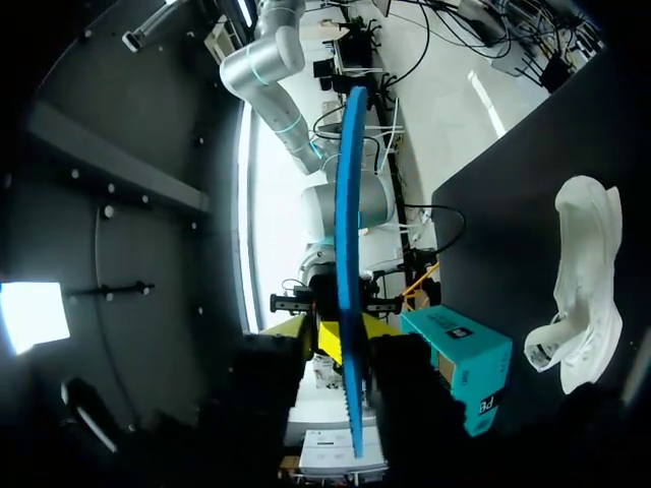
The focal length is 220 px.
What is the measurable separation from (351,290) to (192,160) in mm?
3946

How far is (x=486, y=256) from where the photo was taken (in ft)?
1.34

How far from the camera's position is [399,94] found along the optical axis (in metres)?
2.42

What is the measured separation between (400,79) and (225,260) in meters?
3.65

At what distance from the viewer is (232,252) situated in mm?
2987

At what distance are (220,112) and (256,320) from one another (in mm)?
3957

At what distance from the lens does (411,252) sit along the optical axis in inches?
94.45

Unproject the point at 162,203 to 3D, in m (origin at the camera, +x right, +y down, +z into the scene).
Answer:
(-2.100, -0.442, 2.044)

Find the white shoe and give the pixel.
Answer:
[584, 275]

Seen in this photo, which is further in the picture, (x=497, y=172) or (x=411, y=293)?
(x=411, y=293)

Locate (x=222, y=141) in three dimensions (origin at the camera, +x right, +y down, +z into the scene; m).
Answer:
(-1.939, -1.748, 3.210)

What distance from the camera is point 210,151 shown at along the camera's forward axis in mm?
3173

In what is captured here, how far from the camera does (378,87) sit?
8.727 ft

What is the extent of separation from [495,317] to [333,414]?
3.64 m

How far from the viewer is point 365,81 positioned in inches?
96.96

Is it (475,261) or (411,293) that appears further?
(411,293)

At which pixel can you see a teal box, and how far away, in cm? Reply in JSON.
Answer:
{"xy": [458, 352], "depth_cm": 32.8}

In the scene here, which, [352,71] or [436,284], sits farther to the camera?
[352,71]

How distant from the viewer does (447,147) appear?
5.467 ft
